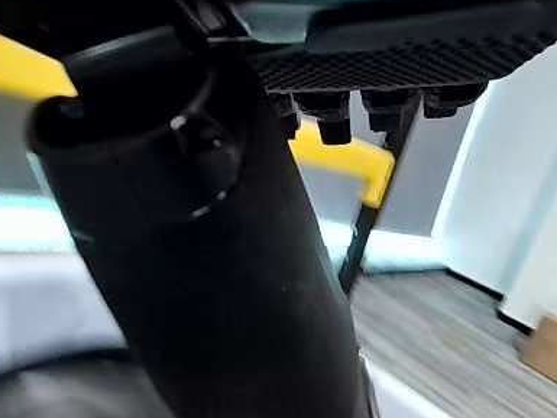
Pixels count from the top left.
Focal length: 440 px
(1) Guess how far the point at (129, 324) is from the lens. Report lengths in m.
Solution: approximately 0.072 metres
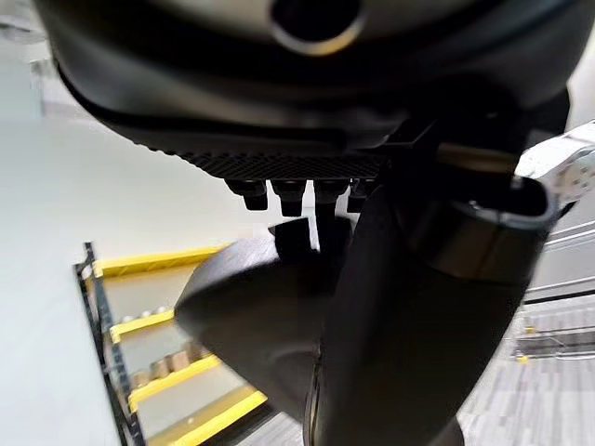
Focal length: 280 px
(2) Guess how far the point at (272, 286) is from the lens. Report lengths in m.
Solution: approximately 0.187 metres
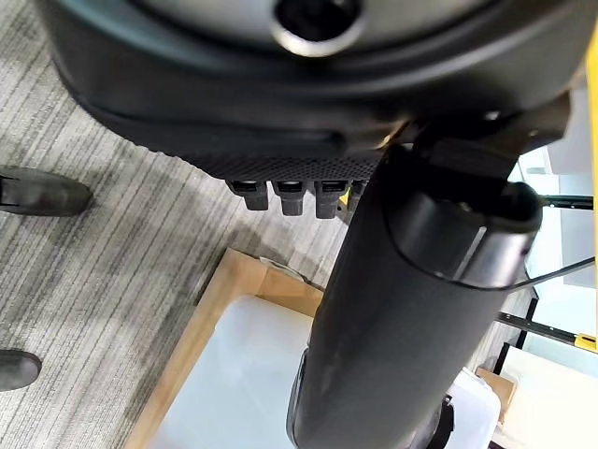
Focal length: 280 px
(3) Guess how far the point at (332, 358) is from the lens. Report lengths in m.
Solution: approximately 0.084 metres
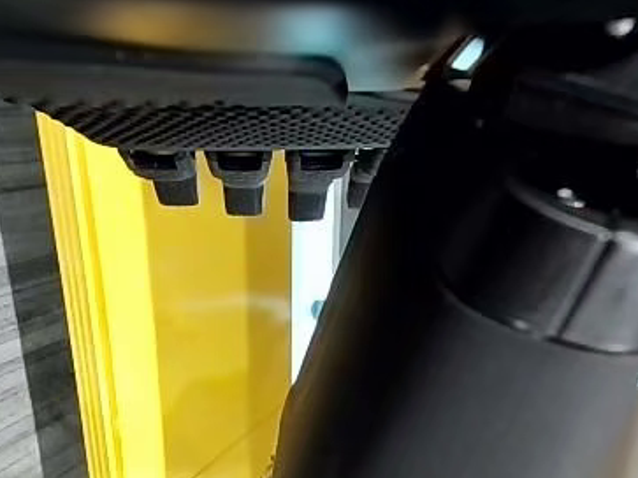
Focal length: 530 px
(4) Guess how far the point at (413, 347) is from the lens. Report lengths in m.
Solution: approximately 0.065 metres
